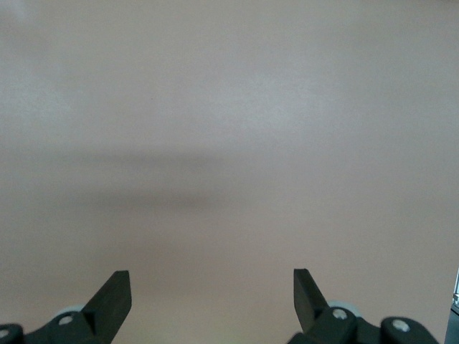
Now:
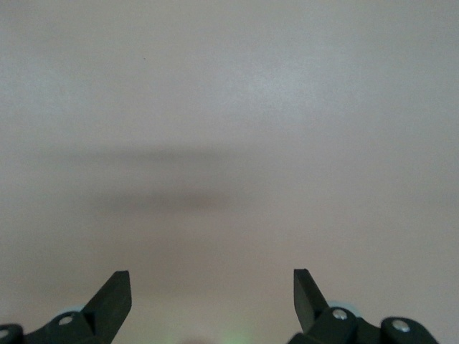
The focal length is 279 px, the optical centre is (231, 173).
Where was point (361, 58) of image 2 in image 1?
[340, 106]
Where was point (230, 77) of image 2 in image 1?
[227, 118]
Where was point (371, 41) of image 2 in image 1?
[349, 92]
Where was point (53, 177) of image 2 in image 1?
[64, 201]
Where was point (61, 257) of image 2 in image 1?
[66, 275]
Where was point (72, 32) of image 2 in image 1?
[90, 75]
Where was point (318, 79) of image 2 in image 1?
[303, 123]
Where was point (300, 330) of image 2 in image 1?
on the gripper
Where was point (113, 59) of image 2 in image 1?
[125, 99]
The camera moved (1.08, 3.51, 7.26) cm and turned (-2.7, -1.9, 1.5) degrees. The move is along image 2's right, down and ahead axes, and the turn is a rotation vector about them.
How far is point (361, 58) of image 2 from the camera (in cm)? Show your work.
Match in image 1: (340, 106)
Lens distortion: small
Without the rotation = (340, 106) rotated by (2.7, 1.9, -1.5) degrees = (350, 88)
Disparity in y = 88 - 58 = 30 px
Pixels from centre = 88 - 173 = -85 px
Depth = (focal length * move down - pixels from centre * move ahead) / disparity = (279 * 3.51 - (-85) * 7.26) / 30 = (979.29 - (-617.1)) / 30 = 1596.39 / 30 = 53.2 cm
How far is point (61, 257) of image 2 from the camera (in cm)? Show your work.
Match in image 1: (66, 275)
Lens distortion: small
Without the rotation = (66, 275) rotated by (2.7, 1.9, -1.5) degrees = (83, 263)
Disparity in x = 83 - 61 = 22 px
Pixels from centre = 83 - 231 = -148 px
Depth = (focal length * move right - pixels from centre * move ahead) / disparity = (279 * 1.08 - (-148) * 7.26) / 22 = (301.32 - (-1074.48)) / 22 = 1375.8 / 22 = 62.5 cm
